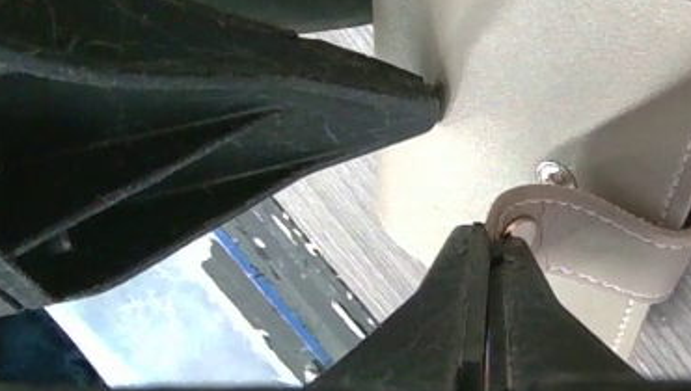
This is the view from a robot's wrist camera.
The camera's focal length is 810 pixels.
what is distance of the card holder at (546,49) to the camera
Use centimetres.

About 13.4 centimetres.

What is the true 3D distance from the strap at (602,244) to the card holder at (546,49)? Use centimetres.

~3.7 centimetres

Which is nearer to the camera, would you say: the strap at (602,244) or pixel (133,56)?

Pixel (133,56) is nearer.

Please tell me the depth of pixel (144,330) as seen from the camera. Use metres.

Roughly 0.564 metres from the viewpoint.

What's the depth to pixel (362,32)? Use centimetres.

That's 19.6 centimetres.

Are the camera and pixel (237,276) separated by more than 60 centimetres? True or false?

False

